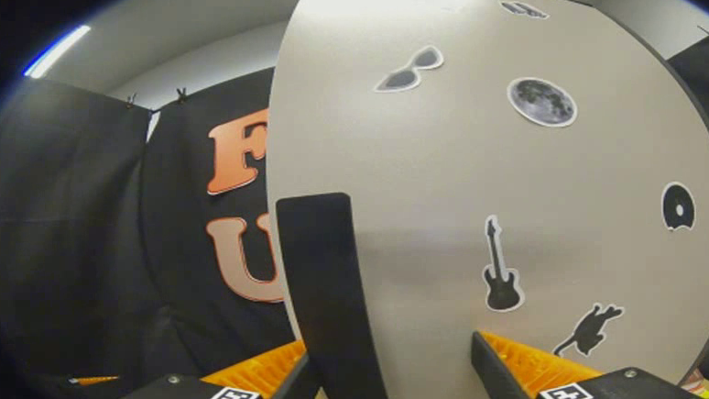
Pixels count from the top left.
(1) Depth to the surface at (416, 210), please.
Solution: About 15.9 centimetres.
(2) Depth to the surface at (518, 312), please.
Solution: About 13.9 centimetres.
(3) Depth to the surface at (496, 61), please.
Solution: About 17.0 centimetres.
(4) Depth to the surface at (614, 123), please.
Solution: About 14.5 centimetres.
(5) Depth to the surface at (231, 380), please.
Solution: About 8.9 centimetres.
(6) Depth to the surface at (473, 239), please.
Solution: About 15.1 centimetres.
